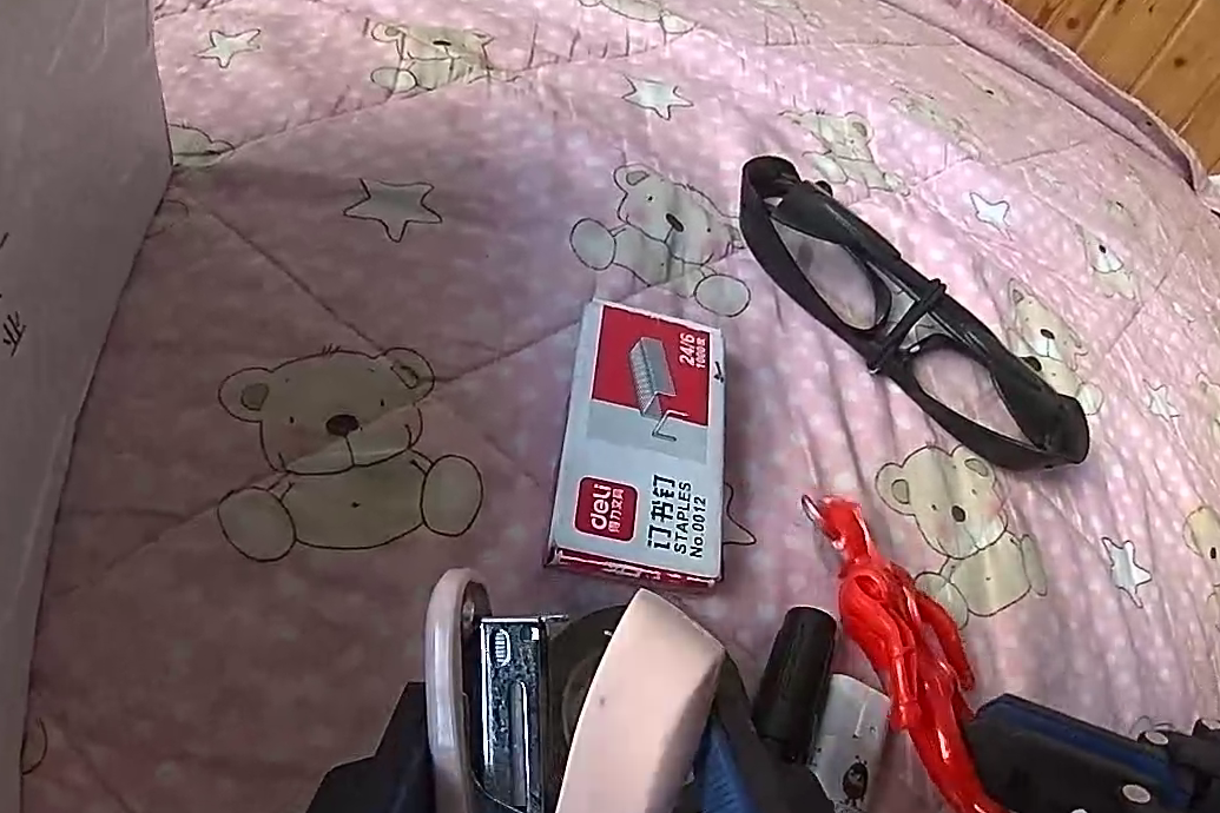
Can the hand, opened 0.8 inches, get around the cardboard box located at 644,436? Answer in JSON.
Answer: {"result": false}
